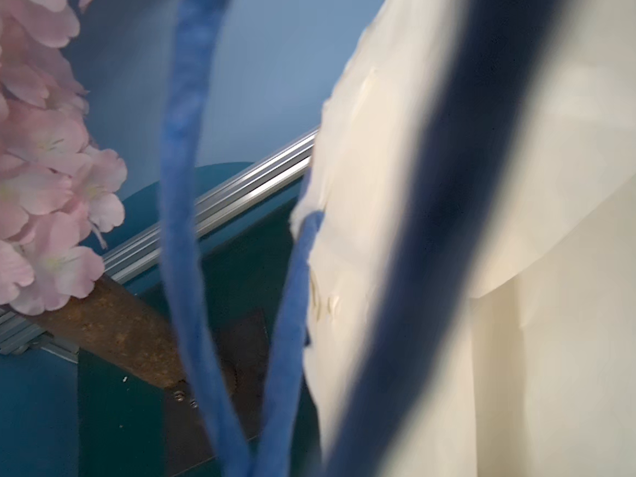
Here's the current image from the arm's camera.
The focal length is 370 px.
pixel [37, 343] z-depth - 50.7 centimetres
depth of pixel [546, 243] - 15.6 centimetres
distance camera to pixel [19, 305] - 18.1 centimetres
measured depth of pixel [576, 372] - 17.6 centimetres
estimated depth of pixel [28, 163] - 17.4 centimetres
depth at pixel [11, 325] - 47.4 centimetres
pixel [581, 297] observed depth - 17.1 centimetres
direct distance pixel [546, 243]–pixel [576, 372] - 7.3 centimetres
